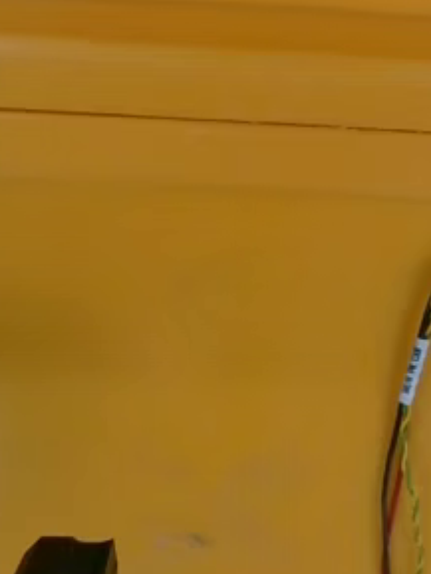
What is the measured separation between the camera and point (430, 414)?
0.261 meters

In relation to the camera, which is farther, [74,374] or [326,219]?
[74,374]

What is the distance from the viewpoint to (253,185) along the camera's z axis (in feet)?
0.549

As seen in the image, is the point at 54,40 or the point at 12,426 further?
the point at 12,426

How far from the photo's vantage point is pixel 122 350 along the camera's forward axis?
25.8cm

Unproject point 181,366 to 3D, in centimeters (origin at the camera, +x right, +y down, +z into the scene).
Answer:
(-1.0, 2.5, 25.9)

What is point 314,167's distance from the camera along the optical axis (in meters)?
0.165

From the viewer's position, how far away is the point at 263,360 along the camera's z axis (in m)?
0.256

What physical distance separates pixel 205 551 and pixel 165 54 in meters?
0.189

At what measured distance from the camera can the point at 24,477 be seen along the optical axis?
0.278 m

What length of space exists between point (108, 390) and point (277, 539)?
0.263ft

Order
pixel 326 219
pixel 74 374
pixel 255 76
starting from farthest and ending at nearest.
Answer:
pixel 74 374 → pixel 326 219 → pixel 255 76

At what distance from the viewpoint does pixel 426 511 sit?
0.904 ft

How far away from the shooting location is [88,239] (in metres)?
0.243

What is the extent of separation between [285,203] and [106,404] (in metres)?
0.089

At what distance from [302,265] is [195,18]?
0.083 metres

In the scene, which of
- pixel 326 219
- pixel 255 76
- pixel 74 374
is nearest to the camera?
pixel 255 76

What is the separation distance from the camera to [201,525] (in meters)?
0.283

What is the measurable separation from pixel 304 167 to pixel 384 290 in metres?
0.090

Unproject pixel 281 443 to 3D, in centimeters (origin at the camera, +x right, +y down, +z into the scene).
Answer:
(2.2, 5.1, 26.8)

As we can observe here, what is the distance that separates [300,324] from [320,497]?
0.214 feet

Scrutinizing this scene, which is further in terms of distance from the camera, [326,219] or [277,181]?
[326,219]

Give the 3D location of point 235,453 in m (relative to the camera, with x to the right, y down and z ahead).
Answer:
(0.007, 0.055, 0.271)
